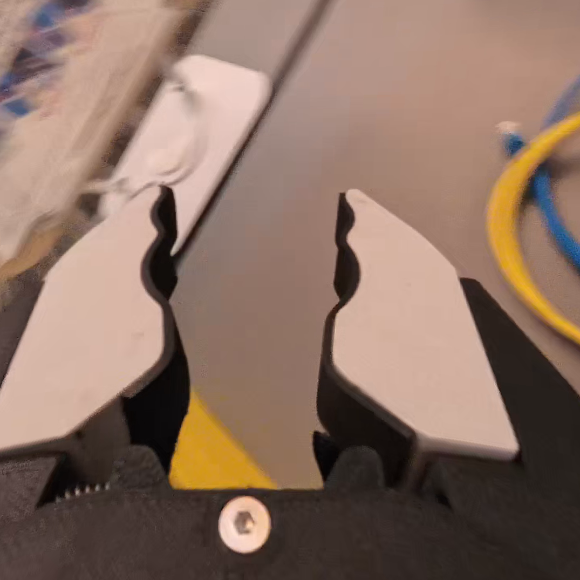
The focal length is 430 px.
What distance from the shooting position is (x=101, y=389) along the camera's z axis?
7.1 cm

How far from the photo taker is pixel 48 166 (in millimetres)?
301

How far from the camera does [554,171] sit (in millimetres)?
272

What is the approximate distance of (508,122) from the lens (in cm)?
27.7

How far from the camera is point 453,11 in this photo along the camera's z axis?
1.048 ft

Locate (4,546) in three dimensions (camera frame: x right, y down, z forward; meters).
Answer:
(-0.032, 0.027, 0.051)

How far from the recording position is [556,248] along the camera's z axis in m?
0.267

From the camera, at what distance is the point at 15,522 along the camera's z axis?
0.056m

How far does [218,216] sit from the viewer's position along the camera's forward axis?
414mm

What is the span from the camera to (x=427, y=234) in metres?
0.307
